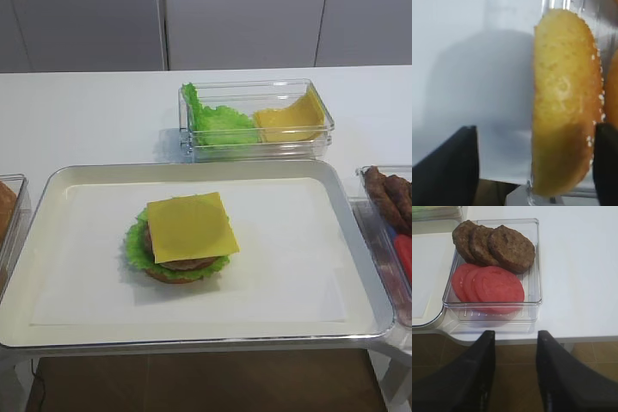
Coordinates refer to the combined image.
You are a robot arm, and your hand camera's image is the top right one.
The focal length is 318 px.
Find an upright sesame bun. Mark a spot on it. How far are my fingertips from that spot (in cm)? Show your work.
Where the fingertips would meet: pixel (535, 159), depth ~ 12.1 cm
Upright sesame bun: pixel (566, 101), depth ~ 12.6 cm
Forward = object depth - fingertip depth = 12.6 - 12.1 = 0.5 cm
Right of the fingertips ~ 1.2 cm
Down from the fingertips ~ -2.2 cm
Straight-line distance = sqrt(forward**2 + right**2 + down**2) = sqrt(0.5**2 + 1.2**2 + (-2.2)**2) = 2.6 cm
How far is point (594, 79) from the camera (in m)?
0.137
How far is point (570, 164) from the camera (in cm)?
13.1
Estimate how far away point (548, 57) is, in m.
0.127
